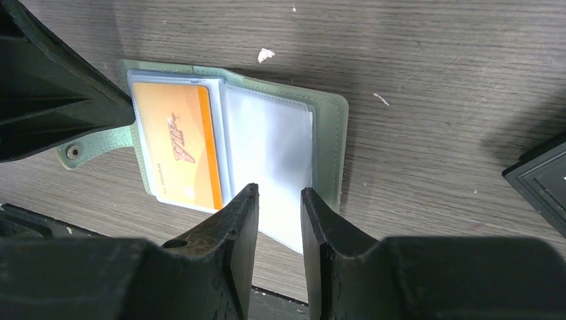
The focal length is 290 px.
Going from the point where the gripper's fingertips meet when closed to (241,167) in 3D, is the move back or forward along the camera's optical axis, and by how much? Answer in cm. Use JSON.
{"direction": "forward", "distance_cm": 3.1}

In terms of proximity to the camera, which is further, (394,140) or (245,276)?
(394,140)

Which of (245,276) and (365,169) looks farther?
(365,169)

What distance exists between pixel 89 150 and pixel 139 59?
70mm

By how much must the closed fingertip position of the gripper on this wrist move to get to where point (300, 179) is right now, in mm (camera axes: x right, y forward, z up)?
(12, 18, 6)

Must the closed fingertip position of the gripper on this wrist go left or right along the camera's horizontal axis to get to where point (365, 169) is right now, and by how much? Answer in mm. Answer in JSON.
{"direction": "right", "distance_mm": 50}

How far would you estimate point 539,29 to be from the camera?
114 mm

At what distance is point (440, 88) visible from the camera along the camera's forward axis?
13.5cm

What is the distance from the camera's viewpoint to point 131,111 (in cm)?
18.6

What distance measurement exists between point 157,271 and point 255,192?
99mm

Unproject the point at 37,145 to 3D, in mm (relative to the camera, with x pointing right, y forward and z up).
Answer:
(-129, 149, 8)

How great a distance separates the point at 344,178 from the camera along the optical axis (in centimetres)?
17.3

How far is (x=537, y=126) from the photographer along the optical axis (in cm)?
12.9

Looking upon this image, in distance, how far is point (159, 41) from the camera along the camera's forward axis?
0.561 ft

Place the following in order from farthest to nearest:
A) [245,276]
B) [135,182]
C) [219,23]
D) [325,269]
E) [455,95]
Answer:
[135,182], [219,23], [455,95], [245,276], [325,269]

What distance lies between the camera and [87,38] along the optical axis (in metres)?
0.187

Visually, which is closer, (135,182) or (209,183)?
(209,183)

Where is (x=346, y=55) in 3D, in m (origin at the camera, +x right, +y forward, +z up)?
(0.031, 0.141, 0.052)

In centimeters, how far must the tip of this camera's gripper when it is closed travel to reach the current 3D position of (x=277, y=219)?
4.3

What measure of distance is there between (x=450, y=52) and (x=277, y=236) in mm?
143

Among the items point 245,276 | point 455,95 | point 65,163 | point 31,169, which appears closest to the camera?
point 245,276

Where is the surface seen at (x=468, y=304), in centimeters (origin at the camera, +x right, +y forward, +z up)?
(1.9, 3.0, -1.5)

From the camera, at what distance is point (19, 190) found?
0.308m

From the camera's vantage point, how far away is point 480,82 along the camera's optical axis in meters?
0.128

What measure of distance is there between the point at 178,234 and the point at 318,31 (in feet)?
0.658

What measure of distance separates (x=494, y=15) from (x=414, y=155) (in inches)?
2.73

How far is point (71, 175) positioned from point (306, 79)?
0.244 meters
